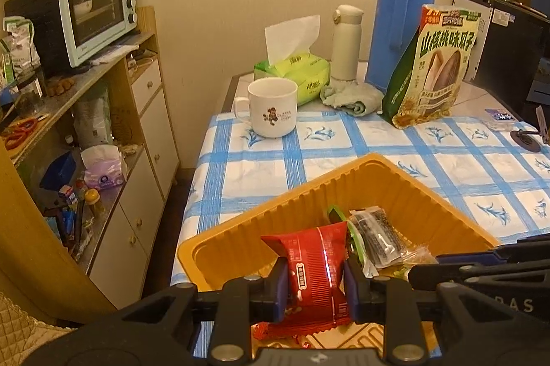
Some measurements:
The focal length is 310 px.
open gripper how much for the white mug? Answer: approximately 105 mm
